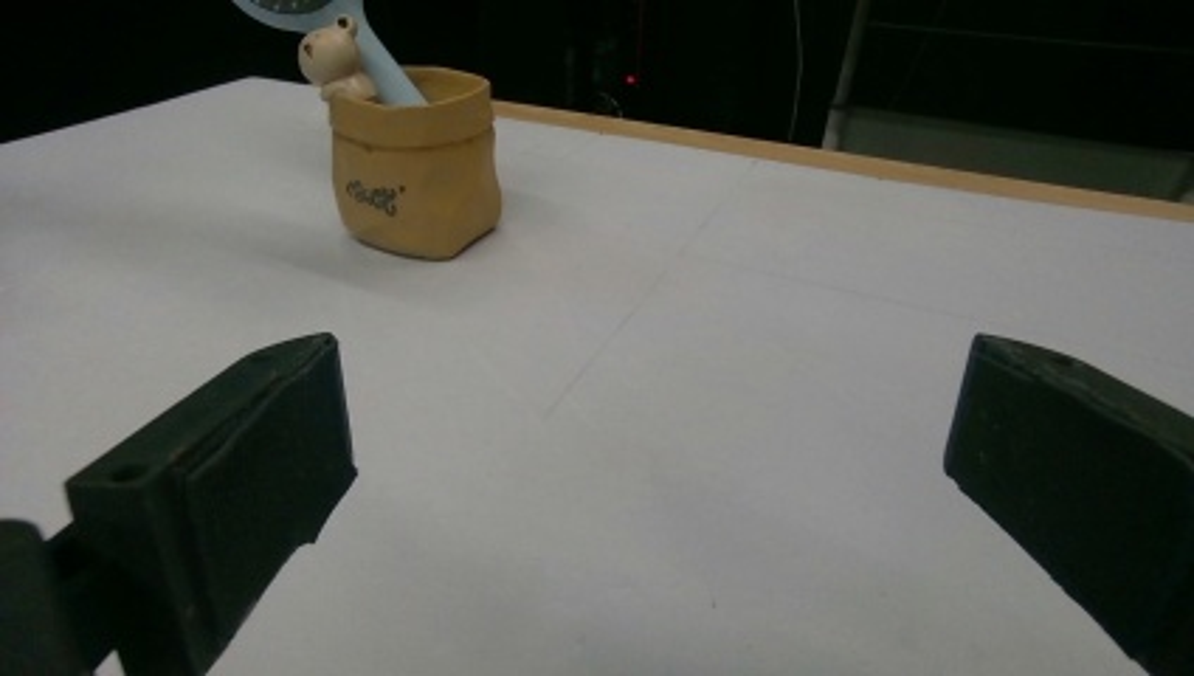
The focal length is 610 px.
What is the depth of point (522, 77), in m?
1.49
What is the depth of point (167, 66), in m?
0.97
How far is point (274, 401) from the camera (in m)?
0.07
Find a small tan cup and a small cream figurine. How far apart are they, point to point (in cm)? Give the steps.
Small tan cup: at (412, 150), depth ~ 27.3 cm
Small cream figurine: at (330, 54), depth ~ 26.7 cm
Difference in the image plane ~ 5.3 cm
Depth difference = 27.3 - 26.7 = 0.6 cm
Total distance = sqrt(difference in the image plane**2 + depth difference**2) = sqrt(5.3**2 + 0.6**2) = 5.3 cm
